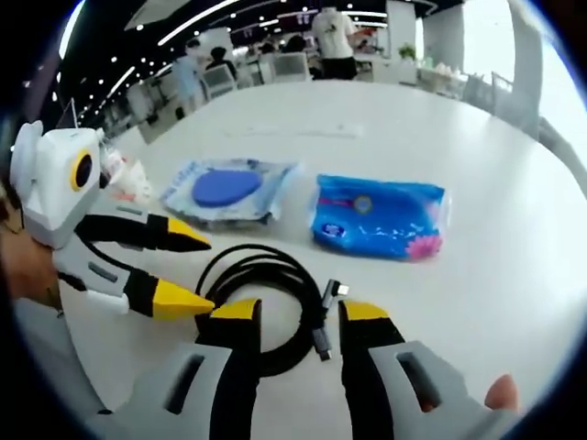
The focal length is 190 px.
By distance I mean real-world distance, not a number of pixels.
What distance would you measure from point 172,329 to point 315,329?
0.139 meters

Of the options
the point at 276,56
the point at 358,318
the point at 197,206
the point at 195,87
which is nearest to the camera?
the point at 358,318

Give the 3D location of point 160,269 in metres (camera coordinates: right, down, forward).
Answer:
(-0.163, 0.063, 0.185)

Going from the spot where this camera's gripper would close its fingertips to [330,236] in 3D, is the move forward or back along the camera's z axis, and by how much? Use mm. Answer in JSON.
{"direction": "forward", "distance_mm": 45}

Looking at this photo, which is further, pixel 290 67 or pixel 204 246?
pixel 290 67

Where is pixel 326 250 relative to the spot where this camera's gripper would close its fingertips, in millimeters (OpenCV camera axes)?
(16, -23, 51)

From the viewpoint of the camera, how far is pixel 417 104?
0.445 m

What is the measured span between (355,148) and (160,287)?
30.8 centimetres

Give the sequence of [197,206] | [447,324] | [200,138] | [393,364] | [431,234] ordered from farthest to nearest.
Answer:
[200,138]
[197,206]
[431,234]
[447,324]
[393,364]

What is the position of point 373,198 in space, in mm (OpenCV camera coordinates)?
(74, -17, 180)

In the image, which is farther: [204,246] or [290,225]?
[290,225]

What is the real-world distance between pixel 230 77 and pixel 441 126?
2.677 metres

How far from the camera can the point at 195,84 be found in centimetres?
212.8

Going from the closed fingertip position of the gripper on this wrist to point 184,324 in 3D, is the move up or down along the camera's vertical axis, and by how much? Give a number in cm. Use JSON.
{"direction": "down", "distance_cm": 4.7}

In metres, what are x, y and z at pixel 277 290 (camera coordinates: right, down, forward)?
(-0.017, 0.064, 0.159)

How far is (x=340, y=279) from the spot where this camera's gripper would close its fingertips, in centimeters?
4.0

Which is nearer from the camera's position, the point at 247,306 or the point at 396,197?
the point at 247,306

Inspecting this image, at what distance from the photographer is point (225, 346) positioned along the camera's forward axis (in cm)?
6.1

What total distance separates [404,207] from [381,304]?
95 mm

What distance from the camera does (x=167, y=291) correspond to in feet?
0.337

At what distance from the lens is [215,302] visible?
14.6cm

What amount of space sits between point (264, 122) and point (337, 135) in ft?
0.628

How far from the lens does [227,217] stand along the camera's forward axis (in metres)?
0.202

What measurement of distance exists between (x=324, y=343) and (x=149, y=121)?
5599 mm

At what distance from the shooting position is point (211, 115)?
58.2 centimetres

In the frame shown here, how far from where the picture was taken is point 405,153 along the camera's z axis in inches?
10.54

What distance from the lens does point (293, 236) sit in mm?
195
